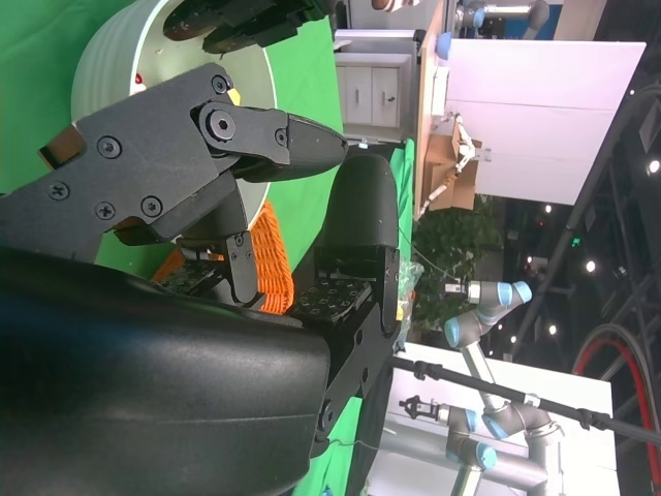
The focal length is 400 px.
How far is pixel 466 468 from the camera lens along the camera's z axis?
4.278 ft

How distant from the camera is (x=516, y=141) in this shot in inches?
103.64

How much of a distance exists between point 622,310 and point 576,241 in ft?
4.552

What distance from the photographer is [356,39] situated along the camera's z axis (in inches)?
89.50

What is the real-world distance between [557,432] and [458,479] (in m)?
0.521

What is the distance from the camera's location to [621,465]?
147.76 inches

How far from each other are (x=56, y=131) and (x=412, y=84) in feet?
7.408

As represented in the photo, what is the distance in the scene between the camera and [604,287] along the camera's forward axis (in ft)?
17.327

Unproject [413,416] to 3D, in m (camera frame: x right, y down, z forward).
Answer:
(0.285, 0.623, 1.464)

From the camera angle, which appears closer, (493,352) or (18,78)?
(18,78)

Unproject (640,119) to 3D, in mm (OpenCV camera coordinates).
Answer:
(3698, -1549, 4810)

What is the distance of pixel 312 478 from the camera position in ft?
2.592

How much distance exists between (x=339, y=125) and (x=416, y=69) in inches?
62.23

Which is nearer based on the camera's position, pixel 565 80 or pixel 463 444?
pixel 463 444

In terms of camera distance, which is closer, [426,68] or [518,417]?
[518,417]

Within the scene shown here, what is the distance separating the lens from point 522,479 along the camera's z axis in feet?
4.892

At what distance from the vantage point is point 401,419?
1.726 metres

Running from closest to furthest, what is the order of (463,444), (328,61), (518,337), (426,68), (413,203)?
(328,61) → (463,444) → (426,68) → (413,203) → (518,337)

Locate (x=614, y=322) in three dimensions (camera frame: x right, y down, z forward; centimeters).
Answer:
(342.6, 93.6, 489.0)

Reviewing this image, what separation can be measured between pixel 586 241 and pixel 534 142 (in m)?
3.849

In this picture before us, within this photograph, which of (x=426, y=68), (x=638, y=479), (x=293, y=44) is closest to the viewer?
(x=293, y=44)

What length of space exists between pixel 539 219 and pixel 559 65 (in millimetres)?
3827

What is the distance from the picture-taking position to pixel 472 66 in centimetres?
244.7
